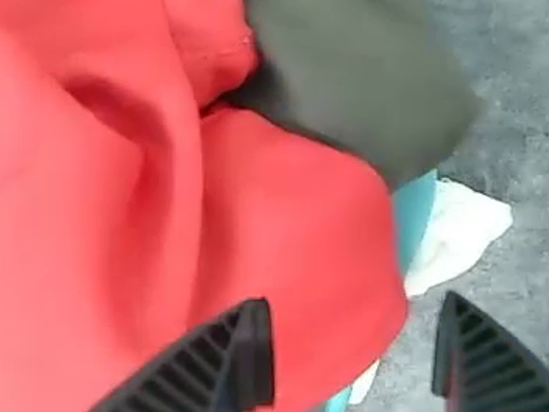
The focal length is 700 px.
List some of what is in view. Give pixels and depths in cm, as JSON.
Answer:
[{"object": "teal shirt", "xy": [417, 234], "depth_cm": 19.7}, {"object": "white cloth", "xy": [462, 234], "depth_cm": 20.1}, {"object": "dark shirt", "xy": [342, 60], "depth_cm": 17.9}, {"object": "red shirt", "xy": [22, 169], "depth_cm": 14.1}]

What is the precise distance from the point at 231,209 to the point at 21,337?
4.9 centimetres

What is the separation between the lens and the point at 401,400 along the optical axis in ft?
0.853

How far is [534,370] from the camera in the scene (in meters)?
0.103

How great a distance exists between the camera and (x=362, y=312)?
18.0cm

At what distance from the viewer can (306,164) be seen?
0.168 meters

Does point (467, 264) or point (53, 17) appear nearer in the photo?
point (53, 17)

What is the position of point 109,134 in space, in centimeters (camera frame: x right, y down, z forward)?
(-3.3, -1.4, 14.4)

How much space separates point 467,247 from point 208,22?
0.318ft

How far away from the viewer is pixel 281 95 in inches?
7.23

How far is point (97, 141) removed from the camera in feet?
0.469

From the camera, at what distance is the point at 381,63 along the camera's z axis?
6.95 inches

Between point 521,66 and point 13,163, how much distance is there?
0.177 meters

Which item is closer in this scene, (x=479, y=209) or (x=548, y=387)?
(x=548, y=387)

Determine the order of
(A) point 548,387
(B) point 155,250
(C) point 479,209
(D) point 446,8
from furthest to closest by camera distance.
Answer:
(D) point 446,8 → (C) point 479,209 → (B) point 155,250 → (A) point 548,387

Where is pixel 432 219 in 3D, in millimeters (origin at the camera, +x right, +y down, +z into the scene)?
(45, 4, 199)

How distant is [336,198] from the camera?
16.3 centimetres
